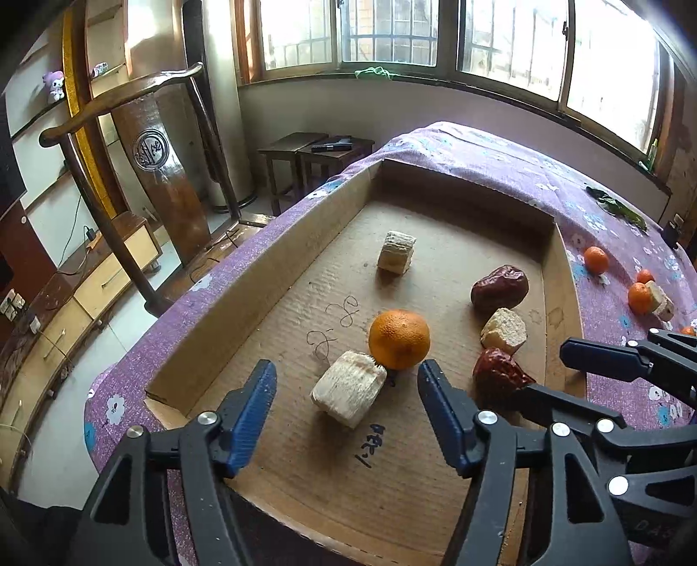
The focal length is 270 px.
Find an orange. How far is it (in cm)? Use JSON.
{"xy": [397, 337], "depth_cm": 13.0}
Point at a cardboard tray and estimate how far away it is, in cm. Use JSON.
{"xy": [390, 506], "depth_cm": 9.9}
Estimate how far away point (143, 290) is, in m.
0.50
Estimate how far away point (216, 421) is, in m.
0.07
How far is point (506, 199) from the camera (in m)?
0.23
